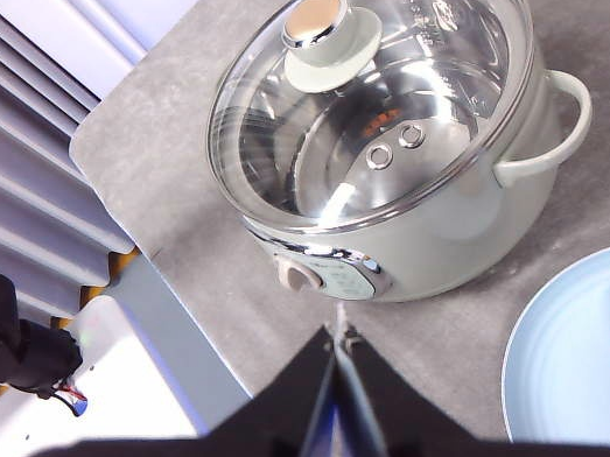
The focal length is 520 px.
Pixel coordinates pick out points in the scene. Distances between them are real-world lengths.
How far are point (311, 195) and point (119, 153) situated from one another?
354 millimetres

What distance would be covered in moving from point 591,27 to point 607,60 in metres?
0.043

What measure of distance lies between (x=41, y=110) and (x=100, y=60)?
24.5 cm

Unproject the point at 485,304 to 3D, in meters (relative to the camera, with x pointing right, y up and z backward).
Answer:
(0.135, -0.057, -0.384)

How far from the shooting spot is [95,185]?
2.298 ft

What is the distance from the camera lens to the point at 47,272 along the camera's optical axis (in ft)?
5.140

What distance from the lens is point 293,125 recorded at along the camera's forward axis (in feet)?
1.530

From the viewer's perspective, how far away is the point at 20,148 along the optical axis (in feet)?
4.732

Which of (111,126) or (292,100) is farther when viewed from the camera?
(111,126)

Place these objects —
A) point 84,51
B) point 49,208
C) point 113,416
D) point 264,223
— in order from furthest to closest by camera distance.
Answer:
point 49,208
point 84,51
point 113,416
point 264,223

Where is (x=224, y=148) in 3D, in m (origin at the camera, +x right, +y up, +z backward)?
(-0.061, 0.061, -0.404)

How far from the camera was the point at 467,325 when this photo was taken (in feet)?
1.260

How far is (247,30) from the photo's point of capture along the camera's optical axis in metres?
0.692

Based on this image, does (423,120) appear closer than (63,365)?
Yes

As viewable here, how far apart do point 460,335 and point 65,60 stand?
3.856 feet

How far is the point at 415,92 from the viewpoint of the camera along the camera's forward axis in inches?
18.10

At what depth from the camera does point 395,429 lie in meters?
0.081

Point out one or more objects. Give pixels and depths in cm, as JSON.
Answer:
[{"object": "white stand", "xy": [96, 413], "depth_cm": 53.0}, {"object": "steamer", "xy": [447, 231], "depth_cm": 32.8}]
